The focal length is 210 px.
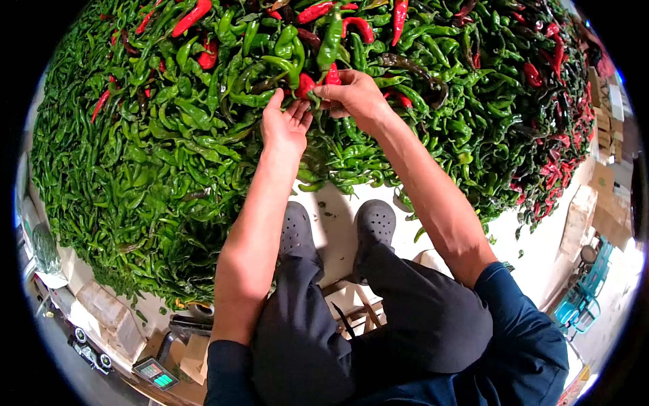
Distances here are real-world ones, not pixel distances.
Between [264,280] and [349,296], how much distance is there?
50.5cm

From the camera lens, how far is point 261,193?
0.281 metres

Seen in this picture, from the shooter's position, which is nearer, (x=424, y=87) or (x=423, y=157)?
(x=423, y=157)

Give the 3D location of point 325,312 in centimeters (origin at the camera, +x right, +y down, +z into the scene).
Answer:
(-0.8, 16.1, 28.1)

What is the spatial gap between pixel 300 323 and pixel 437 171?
0.903 feet

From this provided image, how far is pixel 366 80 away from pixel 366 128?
77mm

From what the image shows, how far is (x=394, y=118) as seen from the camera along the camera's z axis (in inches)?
10.57

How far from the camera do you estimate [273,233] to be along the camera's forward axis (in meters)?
0.291

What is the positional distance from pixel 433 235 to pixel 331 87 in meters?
0.283

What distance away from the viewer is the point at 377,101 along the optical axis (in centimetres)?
26.6

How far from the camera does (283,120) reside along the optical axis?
1.018ft

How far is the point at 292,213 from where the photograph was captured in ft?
1.713

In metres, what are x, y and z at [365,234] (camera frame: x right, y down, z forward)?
(0.097, 0.081, 0.575)

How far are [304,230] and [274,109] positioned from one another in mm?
324

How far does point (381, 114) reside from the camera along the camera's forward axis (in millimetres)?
268

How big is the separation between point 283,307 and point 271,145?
0.230 meters

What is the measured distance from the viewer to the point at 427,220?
11.80 inches

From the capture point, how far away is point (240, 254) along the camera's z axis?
255 millimetres

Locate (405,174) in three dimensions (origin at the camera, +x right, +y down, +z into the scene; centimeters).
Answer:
(11.4, -4.6, 30.0)
